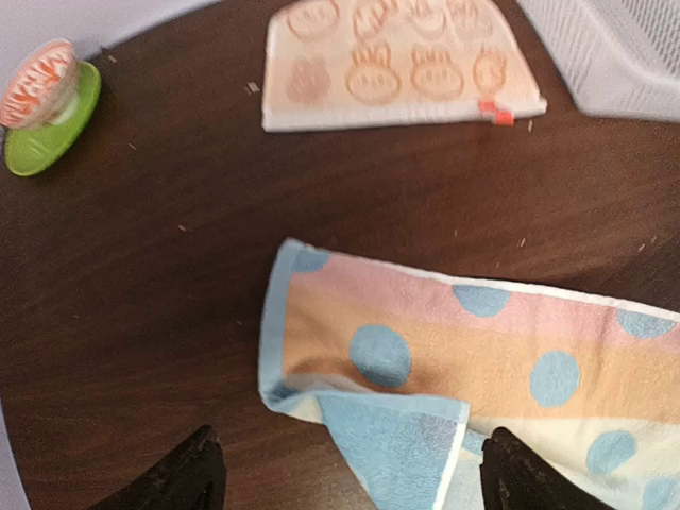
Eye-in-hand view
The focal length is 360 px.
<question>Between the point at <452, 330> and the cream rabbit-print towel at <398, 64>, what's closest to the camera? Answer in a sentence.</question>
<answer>The nearer to the camera, of the point at <452, 330> and the cream rabbit-print towel at <398, 64>, is the point at <452, 330>.</answer>
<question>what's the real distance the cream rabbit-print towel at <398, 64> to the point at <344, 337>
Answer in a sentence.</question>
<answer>Taking depth into account, the cream rabbit-print towel at <398, 64> and the point at <344, 337> are 9.4 inches apart.</answer>
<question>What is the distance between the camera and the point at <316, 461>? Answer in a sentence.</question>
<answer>As far as I can tell, the point at <316, 461> is 8.8 inches from the camera.</answer>
